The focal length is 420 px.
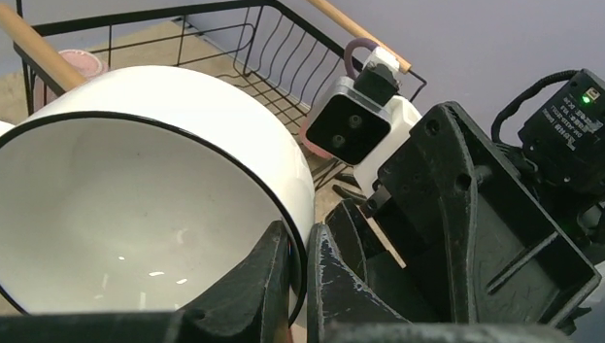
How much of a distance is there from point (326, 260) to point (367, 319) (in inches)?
1.35

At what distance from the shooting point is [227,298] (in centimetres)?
8.3

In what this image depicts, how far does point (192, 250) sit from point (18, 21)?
0.324 meters

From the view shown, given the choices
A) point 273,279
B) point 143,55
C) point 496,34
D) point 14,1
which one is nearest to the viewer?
point 273,279

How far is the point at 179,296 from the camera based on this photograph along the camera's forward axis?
0.168 metres

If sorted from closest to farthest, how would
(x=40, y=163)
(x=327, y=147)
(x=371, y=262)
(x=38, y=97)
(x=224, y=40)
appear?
(x=40, y=163) → (x=371, y=262) → (x=327, y=147) → (x=38, y=97) → (x=224, y=40)

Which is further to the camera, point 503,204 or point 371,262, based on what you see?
point 371,262

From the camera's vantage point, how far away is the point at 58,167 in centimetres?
15.0

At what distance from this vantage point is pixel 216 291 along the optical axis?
0.290 feet

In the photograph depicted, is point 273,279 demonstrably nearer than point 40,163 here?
Yes

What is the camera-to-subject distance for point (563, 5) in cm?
60.2

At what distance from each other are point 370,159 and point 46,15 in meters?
0.570

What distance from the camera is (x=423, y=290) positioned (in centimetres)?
21.0

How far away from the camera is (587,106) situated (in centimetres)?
19.3

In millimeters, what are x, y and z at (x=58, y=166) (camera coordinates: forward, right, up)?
(150, -85, 2)

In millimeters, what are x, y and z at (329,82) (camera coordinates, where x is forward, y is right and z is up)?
(781, 52, 167)

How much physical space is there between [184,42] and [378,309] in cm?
81.5

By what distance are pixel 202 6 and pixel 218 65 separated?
0.658 ft

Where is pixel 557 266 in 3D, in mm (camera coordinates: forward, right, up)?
(168, 106, -39)

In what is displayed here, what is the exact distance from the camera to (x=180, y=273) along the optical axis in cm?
17.3

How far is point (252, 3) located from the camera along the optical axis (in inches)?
26.98

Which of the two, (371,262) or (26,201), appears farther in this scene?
(371,262)

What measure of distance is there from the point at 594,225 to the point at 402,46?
595mm
